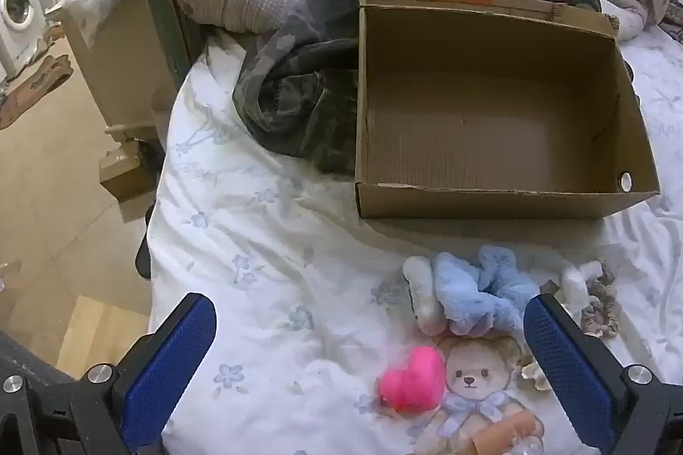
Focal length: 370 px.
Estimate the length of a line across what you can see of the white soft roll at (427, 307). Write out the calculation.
True span ≈ 6.5 cm
Opposite edges: (413, 255), (435, 336)
Apparent span = √((435 - 413)² + (336 - 255)²) = 84 px
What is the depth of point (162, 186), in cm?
36.9
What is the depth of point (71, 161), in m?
1.04
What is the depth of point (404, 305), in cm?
28.8
